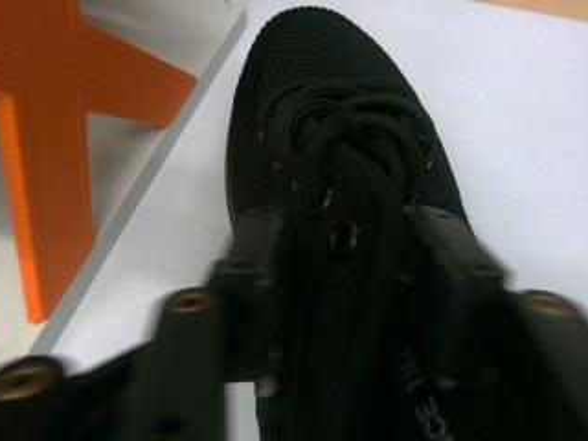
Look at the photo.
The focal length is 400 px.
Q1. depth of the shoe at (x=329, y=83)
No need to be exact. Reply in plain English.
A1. Maybe 0.13 m.

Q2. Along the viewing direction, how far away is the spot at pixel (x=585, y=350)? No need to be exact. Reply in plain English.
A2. Approximately 0.06 m.

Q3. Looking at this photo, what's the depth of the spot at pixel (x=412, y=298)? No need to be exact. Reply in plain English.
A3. Somewhere near 0.09 m.

